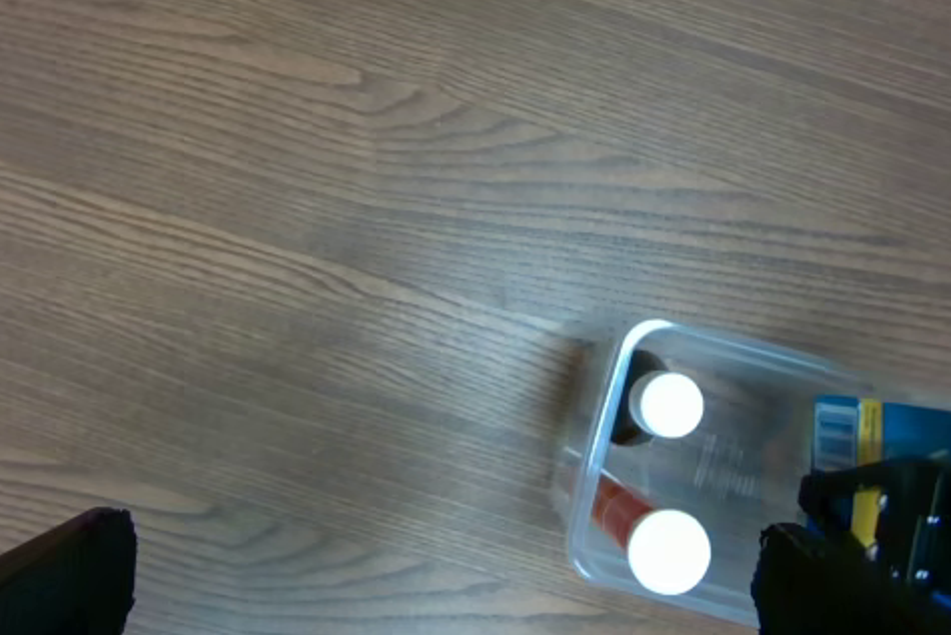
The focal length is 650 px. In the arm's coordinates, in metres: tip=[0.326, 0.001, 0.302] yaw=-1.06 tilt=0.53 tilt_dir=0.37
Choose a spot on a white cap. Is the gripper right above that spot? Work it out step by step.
White cap: at (669, 547)
Where the gripper would land: (400, 403)
Error right in the image ≈ 0.109 m
Error up in the image ≈ -0.049 m
Image right, in the arm's axes = (cos(yaw), sin(yaw)) = (cos(-1.06), sin(-1.06)) = (0.489, -0.872)
Image up, in the arm's axes = (-sin(yaw), cos(yaw)) = (0.872, 0.489)
Move = error right × image right + error up × image up = 0.109 × (0.489, -0.872) + (-0.049) × (0.872, 0.489) = (0.011, -0.119) m
Target = tip + move = (0.326, 0.001) + (0.011, -0.119) = (0.337, -0.118) m
Distance to move = √(0.011² + (-0.119)²) = 0.120 m
Lined up (within 0.02 m)? 0.120 ≥ 0.02, so no
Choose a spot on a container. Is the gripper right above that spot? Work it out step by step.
Container: at (723, 473)
Where the gripper would land: (400, 403)
Error right in the image ≈ 0.206 m
Error up in the image ≈ -0.044 m
Image right, in the arm's axes = (cos(yaw), sin(yaw)) = (cos(-1.06), sin(-1.06)) = (0.489, -0.872)
Image up, in the arm's axes = (-sin(yaw), cos(yaw)) = (0.872, 0.489)
Move = error right × image right + error up × image up = 0.206 × (0.489, -0.872) + (-0.044) × (0.872, 0.489) = (0.062, -0.201) m
Target = tip + move = (0.326, 0.001) + (0.062, -0.201) = (0.388, -0.200) m
Distance to move = √(0.062² + (-0.201)²) = 0.210 m
Lined up (within 0.02 m)? 0.210 ≥ 0.02, so no
